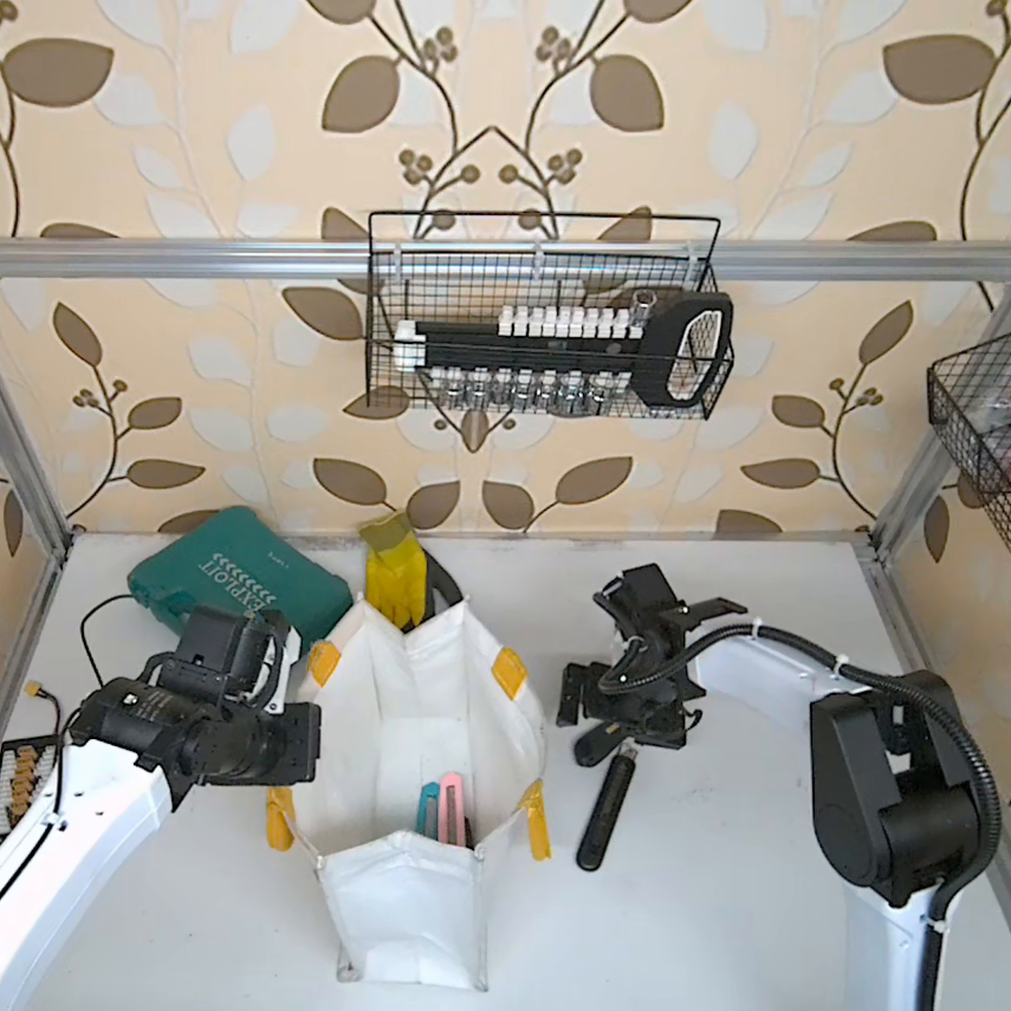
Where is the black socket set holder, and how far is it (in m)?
(577, 356), 0.860 m
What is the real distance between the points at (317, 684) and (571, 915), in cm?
35.5
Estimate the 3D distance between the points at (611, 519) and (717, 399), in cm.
37.2
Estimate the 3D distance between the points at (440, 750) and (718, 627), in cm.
38.3
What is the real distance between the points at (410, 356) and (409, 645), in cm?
28.0
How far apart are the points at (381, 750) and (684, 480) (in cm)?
55.9
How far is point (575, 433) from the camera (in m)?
1.13
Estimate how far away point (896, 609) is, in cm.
118.7
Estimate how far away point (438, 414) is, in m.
1.11
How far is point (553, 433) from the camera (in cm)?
112.7
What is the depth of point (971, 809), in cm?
56.1
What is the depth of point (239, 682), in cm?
62.9
